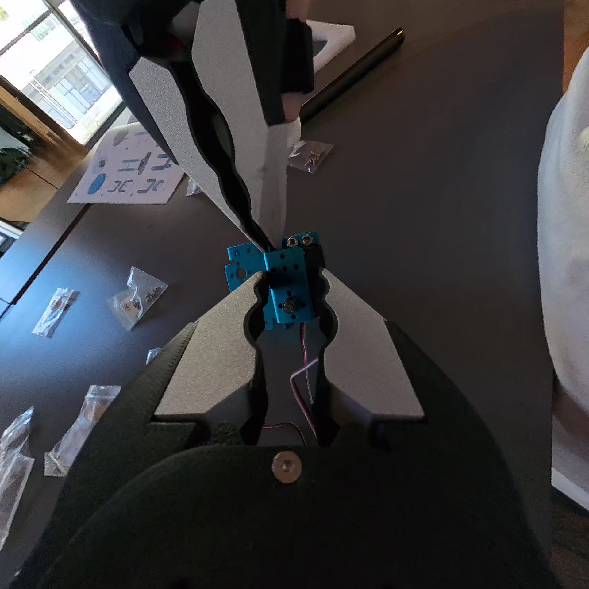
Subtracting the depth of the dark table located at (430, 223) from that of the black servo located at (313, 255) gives -4.1 centimetres.
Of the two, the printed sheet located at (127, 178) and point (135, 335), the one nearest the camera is point (135, 335).
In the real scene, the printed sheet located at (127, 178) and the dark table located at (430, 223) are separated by 45.4 centimetres, point to point.
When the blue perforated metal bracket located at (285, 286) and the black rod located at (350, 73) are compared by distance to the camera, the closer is the blue perforated metal bracket.
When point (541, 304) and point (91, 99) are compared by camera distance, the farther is point (91, 99).
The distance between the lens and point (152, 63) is 10.5 centimetres.
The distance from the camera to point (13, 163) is 385.0 centimetres.
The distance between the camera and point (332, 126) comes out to 27.6 centimetres.
